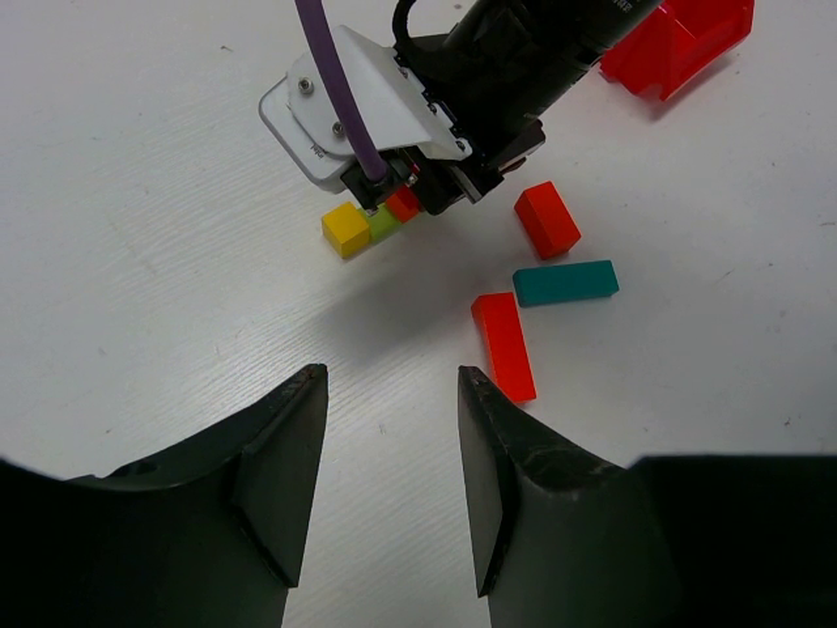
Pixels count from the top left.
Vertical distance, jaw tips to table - 20.1 centimetres
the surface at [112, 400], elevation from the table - 0.0 centimetres
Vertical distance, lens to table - 34.9 centimetres
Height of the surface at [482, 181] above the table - 14.7 centimetres
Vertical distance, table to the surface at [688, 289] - 0.0 centimetres
